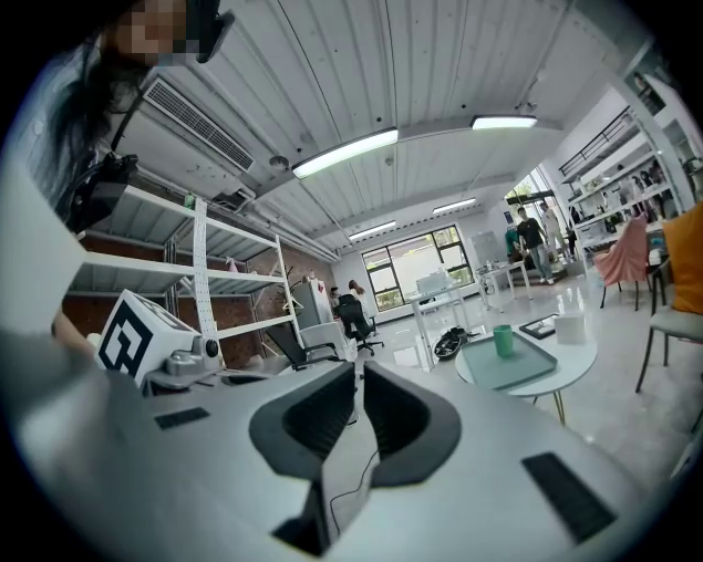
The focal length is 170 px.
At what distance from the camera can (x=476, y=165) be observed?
2.463 m

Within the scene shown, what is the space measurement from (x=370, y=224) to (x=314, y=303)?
275.4 centimetres

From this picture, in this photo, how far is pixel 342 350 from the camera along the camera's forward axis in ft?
5.715

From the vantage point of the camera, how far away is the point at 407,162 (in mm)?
2275

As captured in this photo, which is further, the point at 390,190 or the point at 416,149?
the point at 390,190

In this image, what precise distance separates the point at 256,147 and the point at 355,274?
13.283 ft

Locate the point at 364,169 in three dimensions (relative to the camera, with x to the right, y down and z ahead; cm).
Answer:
(19.8, -173.6, 230.9)

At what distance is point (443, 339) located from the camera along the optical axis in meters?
1.951

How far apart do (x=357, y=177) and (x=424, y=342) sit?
289.1cm

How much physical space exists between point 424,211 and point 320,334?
420.1 cm

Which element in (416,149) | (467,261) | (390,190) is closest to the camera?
(416,149)

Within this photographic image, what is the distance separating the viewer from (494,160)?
7.531ft

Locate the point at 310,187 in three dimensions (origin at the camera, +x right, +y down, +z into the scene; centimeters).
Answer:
(-65.7, -148.2, 240.8)

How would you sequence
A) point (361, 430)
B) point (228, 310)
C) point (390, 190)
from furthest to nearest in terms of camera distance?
point (390, 190)
point (228, 310)
point (361, 430)

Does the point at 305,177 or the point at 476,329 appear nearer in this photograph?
the point at 305,177

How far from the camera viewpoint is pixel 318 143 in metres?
1.644

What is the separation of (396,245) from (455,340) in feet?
11.304

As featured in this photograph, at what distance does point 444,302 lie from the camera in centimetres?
245.8

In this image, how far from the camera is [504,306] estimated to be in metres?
2.478

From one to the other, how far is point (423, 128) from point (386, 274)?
367.5 cm

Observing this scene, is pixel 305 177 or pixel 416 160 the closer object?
pixel 305 177

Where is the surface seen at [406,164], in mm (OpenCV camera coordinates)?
(898, -1924, 2327)

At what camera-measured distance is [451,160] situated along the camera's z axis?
2325mm
